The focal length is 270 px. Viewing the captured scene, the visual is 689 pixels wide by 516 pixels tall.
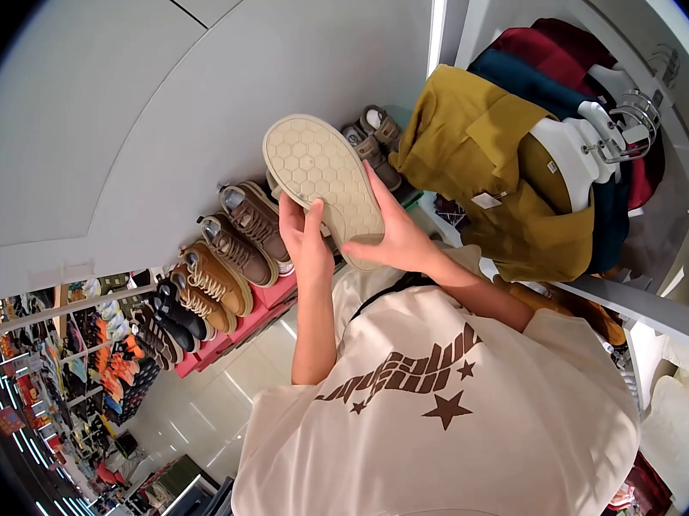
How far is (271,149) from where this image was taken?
1.087 ft

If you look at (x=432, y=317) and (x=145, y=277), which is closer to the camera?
(x=432, y=317)

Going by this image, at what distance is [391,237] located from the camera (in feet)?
1.207

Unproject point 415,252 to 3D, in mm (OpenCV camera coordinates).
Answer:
(99, -8, 364)

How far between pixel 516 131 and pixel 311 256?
12.45 inches

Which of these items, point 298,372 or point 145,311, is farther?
point 145,311

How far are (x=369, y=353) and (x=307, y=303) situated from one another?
119 mm

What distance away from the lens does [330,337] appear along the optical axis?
17.35 inches

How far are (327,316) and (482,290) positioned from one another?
0.249 meters

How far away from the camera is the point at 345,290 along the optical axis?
629 mm

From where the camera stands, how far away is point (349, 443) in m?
0.220

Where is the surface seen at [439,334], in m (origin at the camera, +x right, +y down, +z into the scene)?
(0.119, 0.097, 0.310)

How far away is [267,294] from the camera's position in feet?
2.432

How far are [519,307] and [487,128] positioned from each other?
280 mm

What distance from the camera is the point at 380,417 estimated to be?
225mm

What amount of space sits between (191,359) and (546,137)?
1.180 m

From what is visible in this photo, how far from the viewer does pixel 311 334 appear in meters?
0.416

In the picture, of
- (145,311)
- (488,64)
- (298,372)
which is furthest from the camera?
(145,311)

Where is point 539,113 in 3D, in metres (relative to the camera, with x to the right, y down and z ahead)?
(0.221, -0.170, 0.211)

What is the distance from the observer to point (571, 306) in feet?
2.337

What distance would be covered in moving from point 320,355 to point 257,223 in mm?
368

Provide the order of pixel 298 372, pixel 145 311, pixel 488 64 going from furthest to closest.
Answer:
1. pixel 145 311
2. pixel 298 372
3. pixel 488 64
